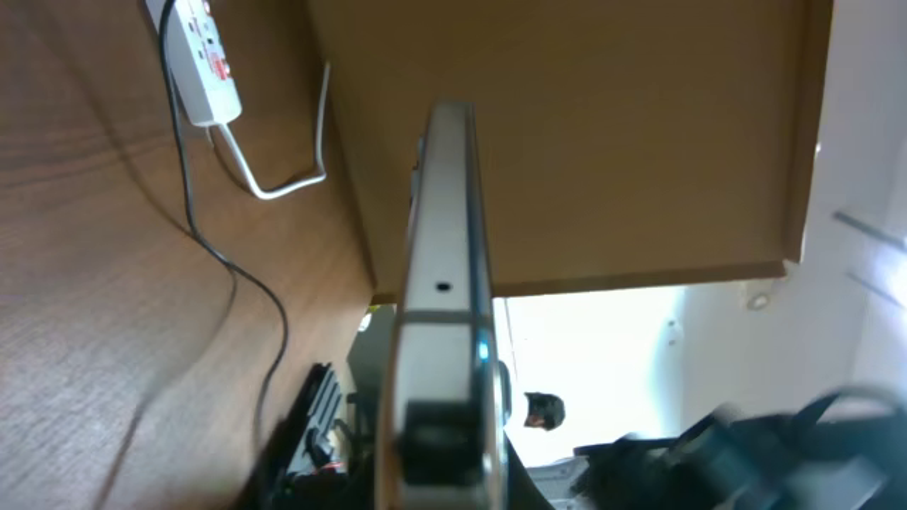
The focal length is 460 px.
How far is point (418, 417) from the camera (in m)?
0.06
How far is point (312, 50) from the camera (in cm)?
74.9
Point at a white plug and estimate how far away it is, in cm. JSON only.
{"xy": [200, 68], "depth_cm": 40.4}
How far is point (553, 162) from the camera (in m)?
0.79
